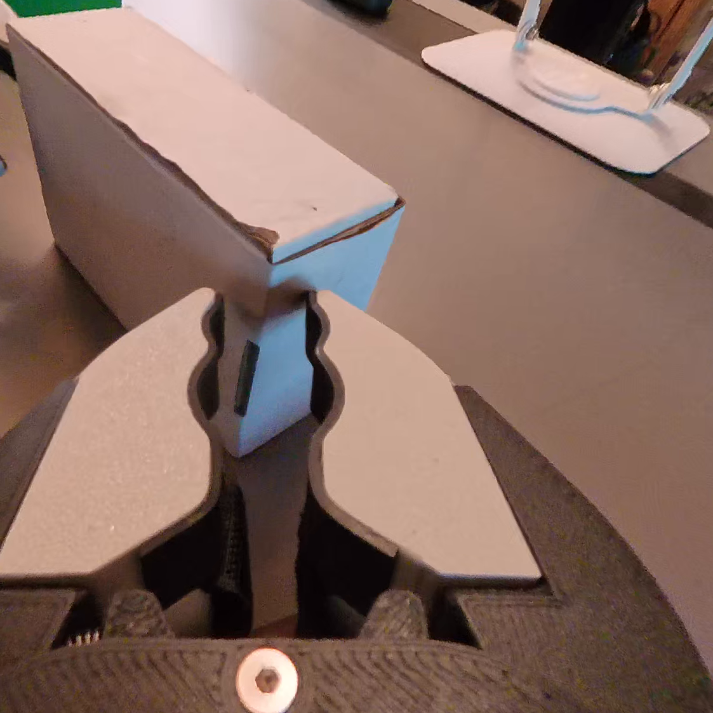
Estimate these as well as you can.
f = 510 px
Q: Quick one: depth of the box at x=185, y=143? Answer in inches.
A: 5.5 inches
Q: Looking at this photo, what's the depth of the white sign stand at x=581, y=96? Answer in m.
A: 0.474 metres
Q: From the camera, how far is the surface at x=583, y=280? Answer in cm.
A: 32.8 centimetres
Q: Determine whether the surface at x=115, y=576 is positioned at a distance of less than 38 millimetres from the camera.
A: no
